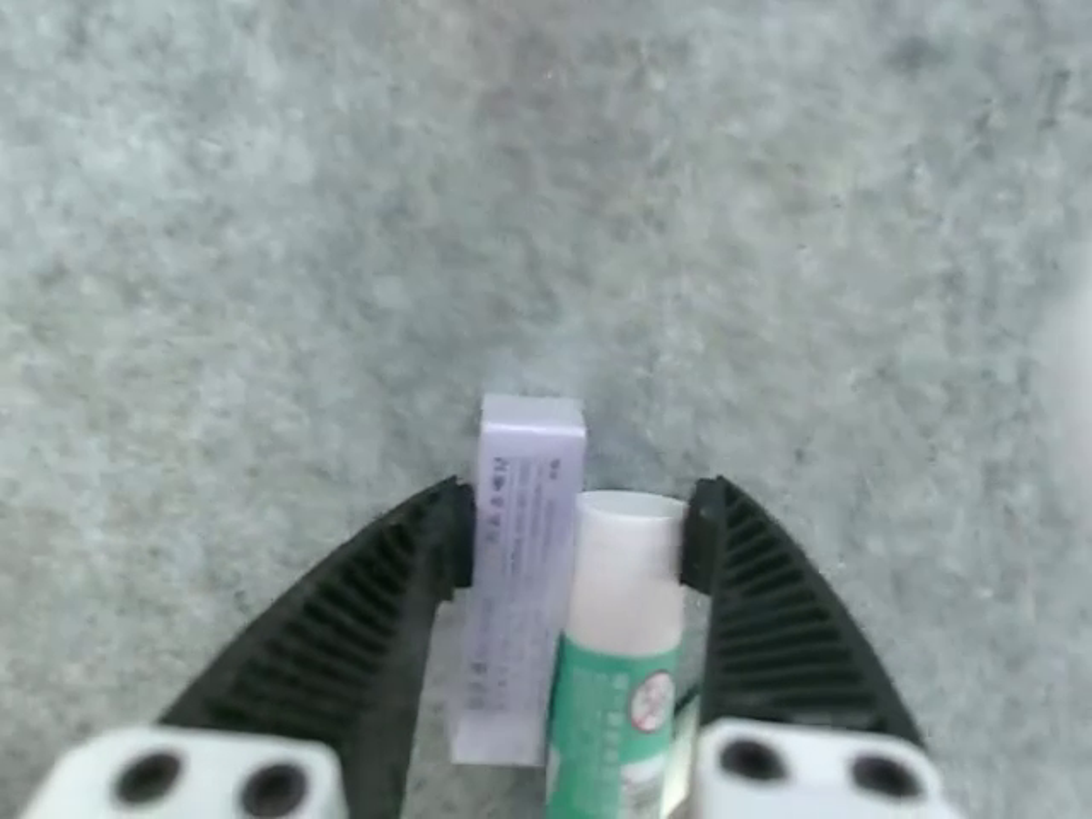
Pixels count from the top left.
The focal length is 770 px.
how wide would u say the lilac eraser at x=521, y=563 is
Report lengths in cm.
1.5 cm
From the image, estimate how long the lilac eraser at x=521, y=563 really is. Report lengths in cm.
6.2 cm
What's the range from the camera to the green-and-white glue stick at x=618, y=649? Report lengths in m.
0.120 m
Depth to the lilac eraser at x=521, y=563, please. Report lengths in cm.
11.9 cm
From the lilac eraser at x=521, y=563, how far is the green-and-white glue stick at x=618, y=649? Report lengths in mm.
20 mm
